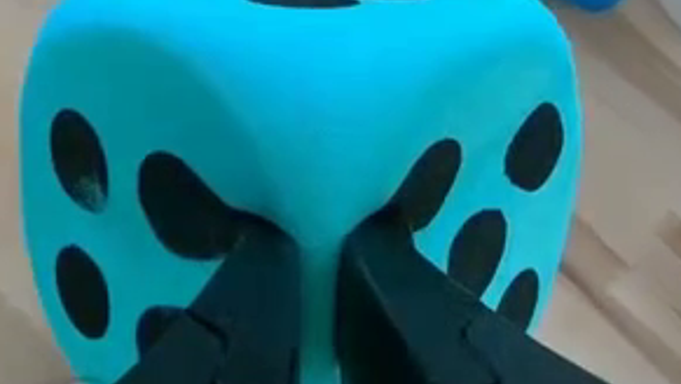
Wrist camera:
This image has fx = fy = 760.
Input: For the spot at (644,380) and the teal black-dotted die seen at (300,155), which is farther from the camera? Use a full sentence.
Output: Between the spot at (644,380) and the teal black-dotted die seen at (300,155), the more distant from the lens is the spot at (644,380).
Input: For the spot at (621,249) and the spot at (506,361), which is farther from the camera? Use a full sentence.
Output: Between the spot at (621,249) and the spot at (506,361), the more distant from the lens is the spot at (621,249).
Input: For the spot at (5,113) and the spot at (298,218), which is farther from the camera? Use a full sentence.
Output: Between the spot at (5,113) and the spot at (298,218), the more distant from the lens is the spot at (5,113).
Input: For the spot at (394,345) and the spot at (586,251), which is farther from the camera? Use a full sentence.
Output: Between the spot at (394,345) and the spot at (586,251), the more distant from the lens is the spot at (586,251).
